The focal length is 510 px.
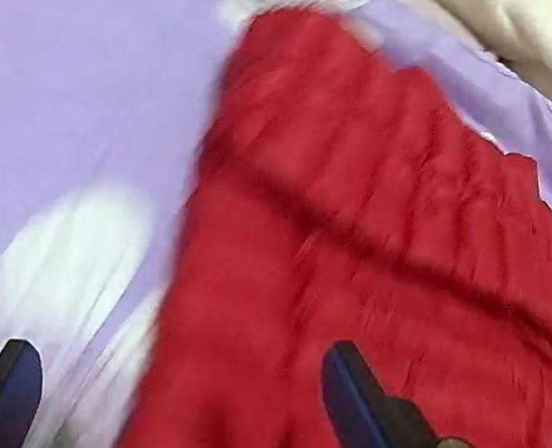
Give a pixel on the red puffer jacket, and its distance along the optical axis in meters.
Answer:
(407, 327), 0.239 meters

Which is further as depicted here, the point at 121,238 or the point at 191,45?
the point at 191,45

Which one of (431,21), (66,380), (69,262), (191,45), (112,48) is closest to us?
(66,380)

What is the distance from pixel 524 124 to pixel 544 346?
0.355 meters

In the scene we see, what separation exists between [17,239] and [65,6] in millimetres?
191

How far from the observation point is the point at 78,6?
0.302m

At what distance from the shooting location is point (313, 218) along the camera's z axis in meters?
0.248

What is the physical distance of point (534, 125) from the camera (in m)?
0.545

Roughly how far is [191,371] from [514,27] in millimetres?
566

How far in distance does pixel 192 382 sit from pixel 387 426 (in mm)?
102

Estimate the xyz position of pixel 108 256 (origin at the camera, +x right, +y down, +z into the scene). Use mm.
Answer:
(-69, 14, 204)

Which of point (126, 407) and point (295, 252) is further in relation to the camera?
point (295, 252)

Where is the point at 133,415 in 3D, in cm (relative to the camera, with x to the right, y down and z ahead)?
(-4.9, 6.8, 16.6)

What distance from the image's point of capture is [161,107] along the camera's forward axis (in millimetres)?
281

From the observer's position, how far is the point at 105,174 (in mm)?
230

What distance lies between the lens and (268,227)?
238 mm

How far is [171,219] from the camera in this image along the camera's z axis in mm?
235

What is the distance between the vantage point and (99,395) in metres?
0.170
